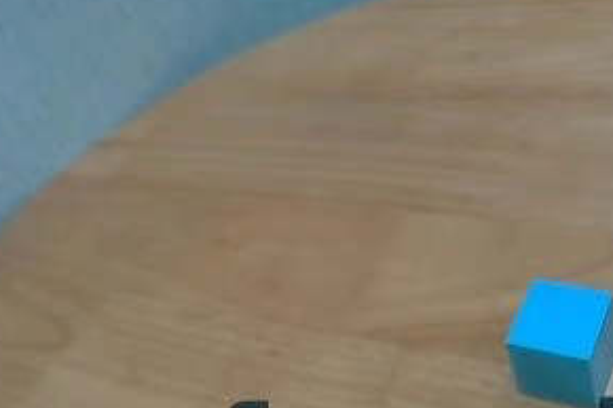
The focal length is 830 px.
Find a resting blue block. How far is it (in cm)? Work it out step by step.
Location: (567, 335)
Edge pixels: (550, 398), (578, 285)
Apparent span = √((578 − 550)² + (398 − 285)²) = 116 px
True span ≈ 4.1 cm
Depth = focal length × true span / apparent span = 830 × 4.1 / 116 = 29.3 cm
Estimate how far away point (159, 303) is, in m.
0.395
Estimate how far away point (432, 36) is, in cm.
50.5
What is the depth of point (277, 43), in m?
0.555
